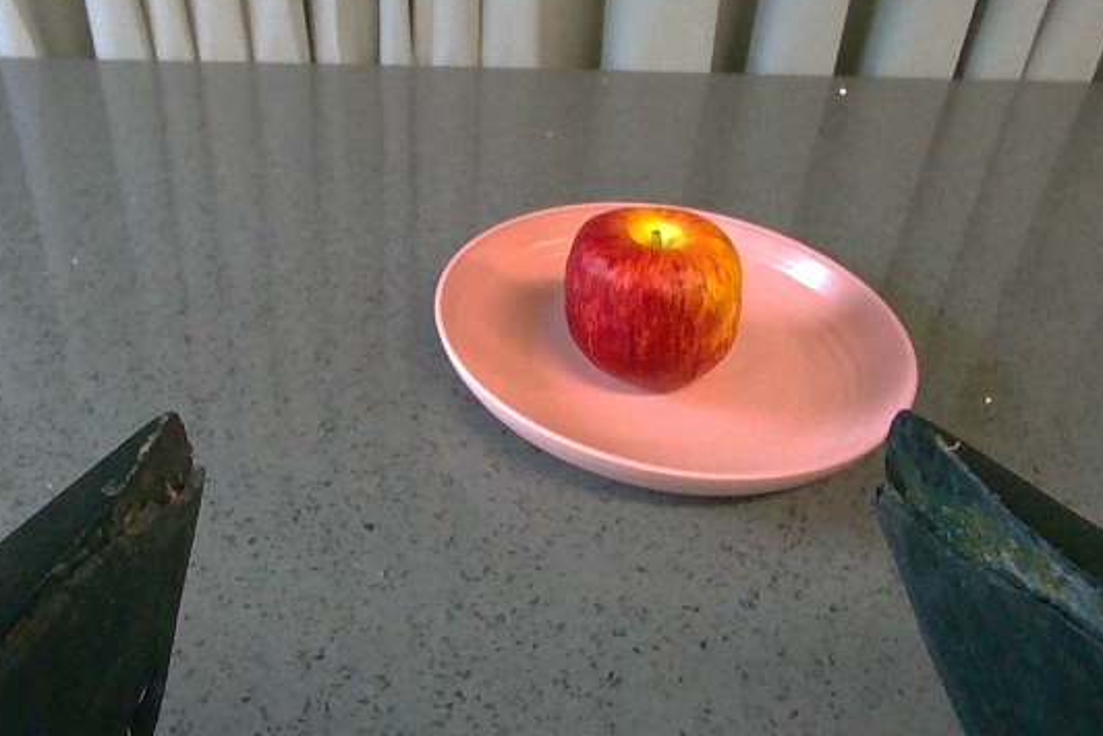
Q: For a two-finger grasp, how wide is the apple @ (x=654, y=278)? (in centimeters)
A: 6.7 cm
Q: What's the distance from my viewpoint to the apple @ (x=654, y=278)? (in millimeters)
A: 302 mm
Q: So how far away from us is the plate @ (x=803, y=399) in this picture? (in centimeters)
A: 33.4 cm
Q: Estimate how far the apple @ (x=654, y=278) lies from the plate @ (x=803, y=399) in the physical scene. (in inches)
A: 3.6 in
